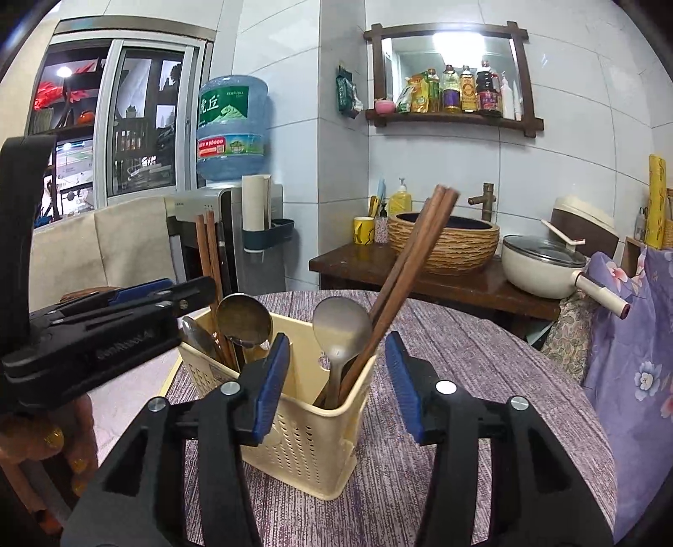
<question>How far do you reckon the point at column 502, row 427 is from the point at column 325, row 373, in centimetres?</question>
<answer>14.7</answer>
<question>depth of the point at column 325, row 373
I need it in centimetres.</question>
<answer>19.1</answer>
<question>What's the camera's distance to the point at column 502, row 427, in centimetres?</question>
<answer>6.1</answer>
